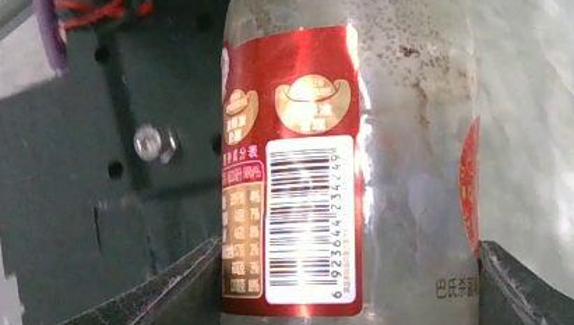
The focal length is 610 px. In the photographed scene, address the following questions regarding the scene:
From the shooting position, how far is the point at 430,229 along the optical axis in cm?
11.8

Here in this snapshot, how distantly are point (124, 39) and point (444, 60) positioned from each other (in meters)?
0.130

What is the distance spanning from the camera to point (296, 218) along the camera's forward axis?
4.67 inches

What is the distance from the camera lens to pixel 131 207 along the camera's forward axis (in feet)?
0.701

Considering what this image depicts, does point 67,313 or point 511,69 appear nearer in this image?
point 511,69

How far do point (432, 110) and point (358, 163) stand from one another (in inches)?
0.75

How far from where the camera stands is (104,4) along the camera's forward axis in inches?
8.67

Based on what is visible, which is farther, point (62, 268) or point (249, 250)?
point (62, 268)

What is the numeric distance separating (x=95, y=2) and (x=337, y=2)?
127 millimetres

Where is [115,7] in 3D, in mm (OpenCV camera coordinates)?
(-57, -52, 218)

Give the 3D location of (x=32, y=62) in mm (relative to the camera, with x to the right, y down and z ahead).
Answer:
(-92, -37, 240)

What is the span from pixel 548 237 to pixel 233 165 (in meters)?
0.090

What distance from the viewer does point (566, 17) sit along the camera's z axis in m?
0.162

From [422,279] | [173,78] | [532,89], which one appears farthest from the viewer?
[173,78]

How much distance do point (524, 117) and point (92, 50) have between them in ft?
0.488

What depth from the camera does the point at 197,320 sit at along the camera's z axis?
0.120 meters

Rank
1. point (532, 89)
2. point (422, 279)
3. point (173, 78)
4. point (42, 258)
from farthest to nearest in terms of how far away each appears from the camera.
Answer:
point (42, 258) → point (173, 78) → point (532, 89) → point (422, 279)

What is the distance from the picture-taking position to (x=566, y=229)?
15.7cm

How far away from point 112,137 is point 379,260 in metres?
0.132

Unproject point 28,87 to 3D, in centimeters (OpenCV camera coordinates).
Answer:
(-9.3, -2.7, 23.9)

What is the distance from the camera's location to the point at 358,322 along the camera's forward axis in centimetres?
11.3

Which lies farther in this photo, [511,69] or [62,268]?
[62,268]

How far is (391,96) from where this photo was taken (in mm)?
118
